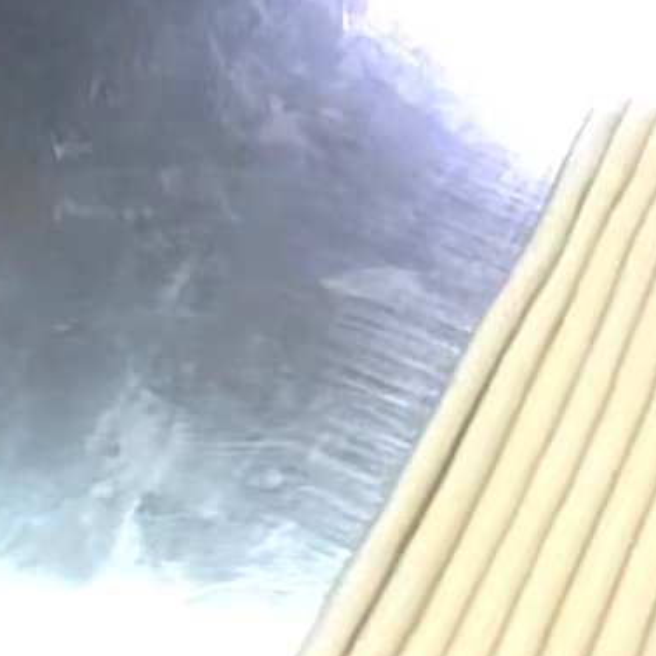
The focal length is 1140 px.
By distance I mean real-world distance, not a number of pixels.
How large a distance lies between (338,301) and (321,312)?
0.011 metres

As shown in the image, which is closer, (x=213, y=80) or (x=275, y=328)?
(x=275, y=328)

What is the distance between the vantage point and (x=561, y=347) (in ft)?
1.768

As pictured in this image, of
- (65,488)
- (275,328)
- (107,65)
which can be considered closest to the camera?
(65,488)

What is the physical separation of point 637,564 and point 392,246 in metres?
0.193

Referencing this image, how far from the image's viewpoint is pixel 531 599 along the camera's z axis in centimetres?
48.4

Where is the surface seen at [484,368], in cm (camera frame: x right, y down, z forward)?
(7.1, 1.8, 53.2)

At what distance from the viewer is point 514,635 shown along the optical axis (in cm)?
47.4

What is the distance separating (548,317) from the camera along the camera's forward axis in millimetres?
542

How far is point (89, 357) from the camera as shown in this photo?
52.9cm

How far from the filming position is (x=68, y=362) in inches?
20.78

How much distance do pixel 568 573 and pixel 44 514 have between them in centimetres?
22.1

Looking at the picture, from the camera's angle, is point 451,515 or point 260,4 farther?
point 260,4

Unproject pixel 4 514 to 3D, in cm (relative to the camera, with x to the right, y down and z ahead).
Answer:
(-13.8, 7.9, 48.5)

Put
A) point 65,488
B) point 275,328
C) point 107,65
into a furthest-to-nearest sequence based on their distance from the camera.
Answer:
1. point 107,65
2. point 275,328
3. point 65,488

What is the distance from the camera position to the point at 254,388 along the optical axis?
532mm

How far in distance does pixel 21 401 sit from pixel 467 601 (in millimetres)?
213

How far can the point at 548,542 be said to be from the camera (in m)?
0.499

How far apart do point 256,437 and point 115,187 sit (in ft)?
0.516

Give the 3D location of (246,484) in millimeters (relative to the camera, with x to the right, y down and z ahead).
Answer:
(-37, 68, 507)

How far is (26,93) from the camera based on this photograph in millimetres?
588

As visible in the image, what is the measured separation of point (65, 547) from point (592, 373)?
0.814ft
